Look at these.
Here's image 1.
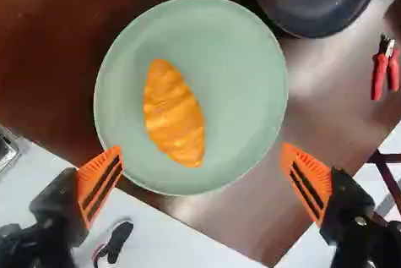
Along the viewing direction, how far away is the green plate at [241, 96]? 11.1 inches from the camera.
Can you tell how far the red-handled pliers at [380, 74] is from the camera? Somewhere near 14.7 inches.
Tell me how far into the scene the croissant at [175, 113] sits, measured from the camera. About 8.6 inches.
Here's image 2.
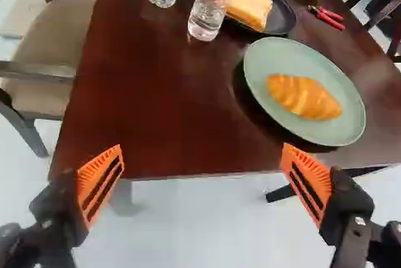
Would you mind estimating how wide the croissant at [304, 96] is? My estimate is 2.7 inches.
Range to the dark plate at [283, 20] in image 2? I'd say 20.5 inches.
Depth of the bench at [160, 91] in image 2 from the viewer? Looks like 11.9 inches.
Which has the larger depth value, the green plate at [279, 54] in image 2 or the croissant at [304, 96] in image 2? That would be the green plate.
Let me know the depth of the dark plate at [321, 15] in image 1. 11.6 inches.
